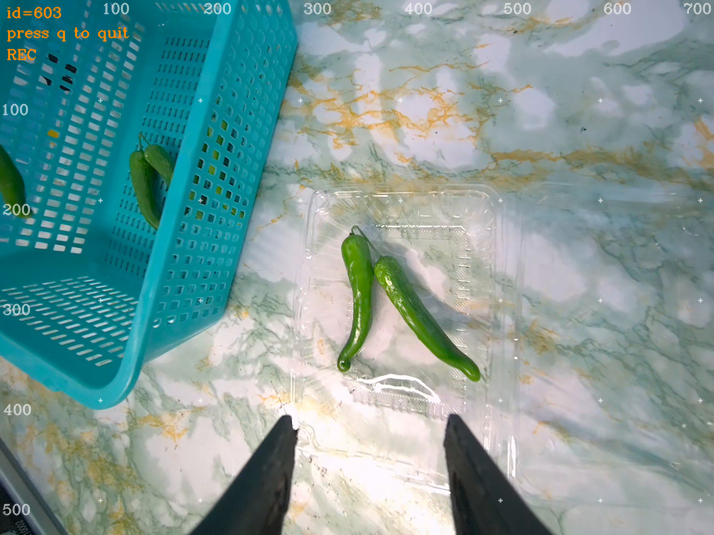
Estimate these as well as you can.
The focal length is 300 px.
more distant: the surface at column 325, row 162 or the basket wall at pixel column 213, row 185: The surface at column 325, row 162
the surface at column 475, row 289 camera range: 9 inches
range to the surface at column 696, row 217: 8 inches
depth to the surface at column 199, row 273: 9 inches
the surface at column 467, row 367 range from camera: 8 inches
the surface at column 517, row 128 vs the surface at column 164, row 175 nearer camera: The surface at column 517, row 128
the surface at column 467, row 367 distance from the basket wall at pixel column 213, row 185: 9 inches
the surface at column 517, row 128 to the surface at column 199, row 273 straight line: 11 inches
